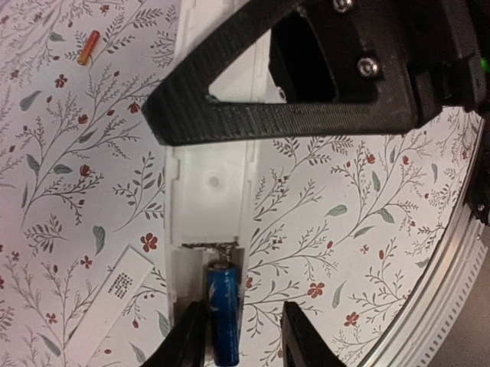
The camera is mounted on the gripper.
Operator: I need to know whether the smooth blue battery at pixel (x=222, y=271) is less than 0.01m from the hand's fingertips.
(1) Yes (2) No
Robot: (2)
